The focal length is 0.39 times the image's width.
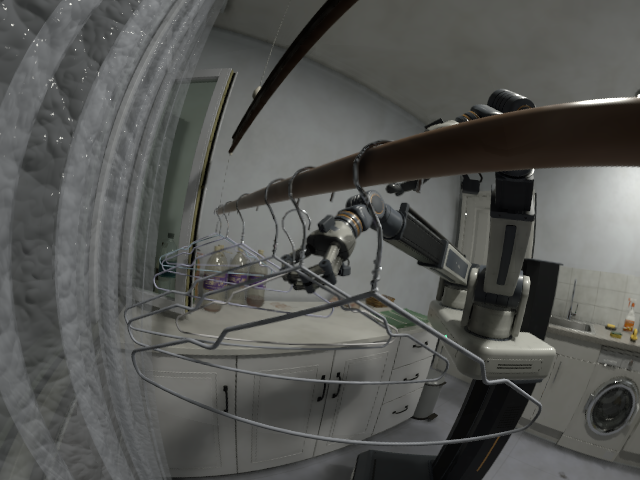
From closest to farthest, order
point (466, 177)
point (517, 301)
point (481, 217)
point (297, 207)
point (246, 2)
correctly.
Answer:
point (297, 207), point (466, 177), point (517, 301), point (246, 2), point (481, 217)

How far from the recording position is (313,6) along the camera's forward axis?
99.9cm

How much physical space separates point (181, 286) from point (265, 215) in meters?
0.72

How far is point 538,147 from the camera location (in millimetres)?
64

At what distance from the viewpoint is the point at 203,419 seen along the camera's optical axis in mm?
740

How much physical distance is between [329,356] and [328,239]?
31.34 inches

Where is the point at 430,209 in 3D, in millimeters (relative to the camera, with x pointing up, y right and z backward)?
(304, 1101, -2303)

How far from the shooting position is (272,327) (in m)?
1.08

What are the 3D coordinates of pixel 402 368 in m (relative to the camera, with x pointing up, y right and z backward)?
(-0.773, 0.496, -1.305)

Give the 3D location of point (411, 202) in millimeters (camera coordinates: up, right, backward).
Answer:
(341, 832, -2145)

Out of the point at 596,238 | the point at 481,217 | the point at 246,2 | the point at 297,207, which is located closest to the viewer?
the point at 297,207

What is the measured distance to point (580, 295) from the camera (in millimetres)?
1276

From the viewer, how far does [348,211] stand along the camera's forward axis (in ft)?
1.56

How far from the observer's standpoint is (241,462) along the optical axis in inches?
32.40

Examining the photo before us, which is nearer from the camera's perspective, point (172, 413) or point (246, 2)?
point (172, 413)

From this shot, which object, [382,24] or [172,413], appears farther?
[382,24]

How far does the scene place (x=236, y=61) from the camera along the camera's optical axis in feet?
4.20

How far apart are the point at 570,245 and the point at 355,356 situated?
217.5 cm

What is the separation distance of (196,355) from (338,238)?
702 millimetres

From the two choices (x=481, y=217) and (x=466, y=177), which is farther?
(x=481, y=217)

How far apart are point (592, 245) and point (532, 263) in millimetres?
1834

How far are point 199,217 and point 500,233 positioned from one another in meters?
1.01

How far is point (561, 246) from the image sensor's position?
151.4cm
